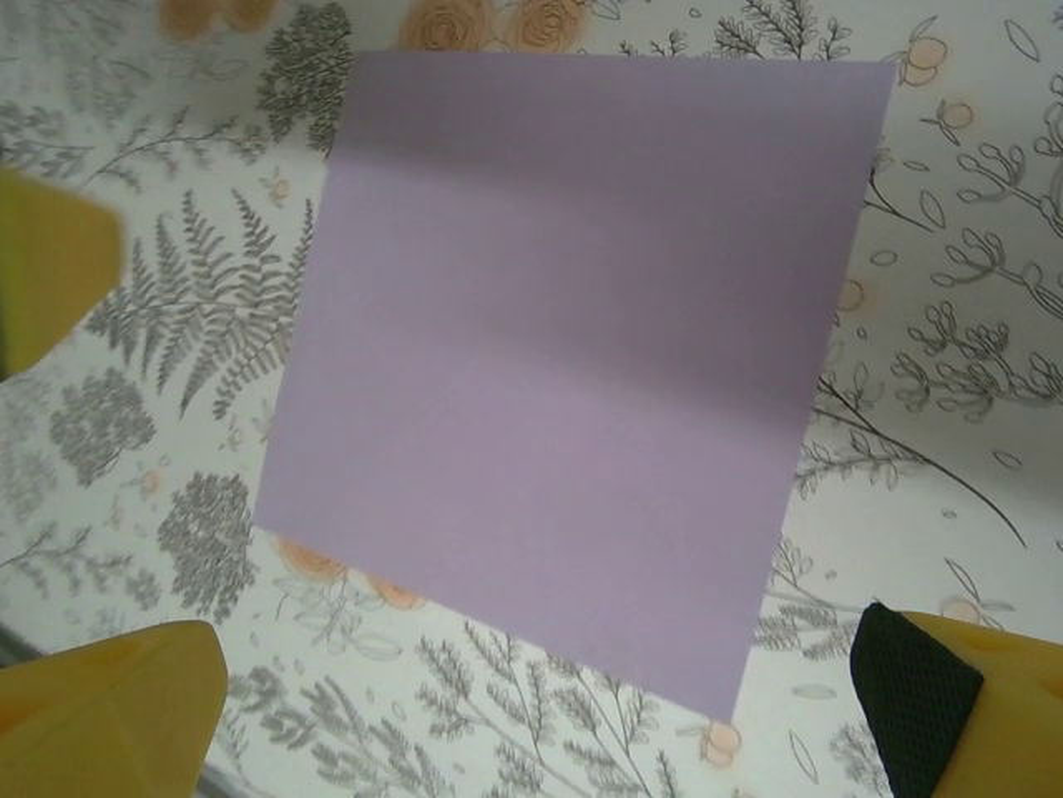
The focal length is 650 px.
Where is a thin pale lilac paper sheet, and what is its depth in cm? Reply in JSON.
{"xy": [562, 325], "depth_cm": 21.7}
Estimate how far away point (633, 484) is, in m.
0.204
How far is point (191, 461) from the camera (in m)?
0.282
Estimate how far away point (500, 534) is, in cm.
22.1
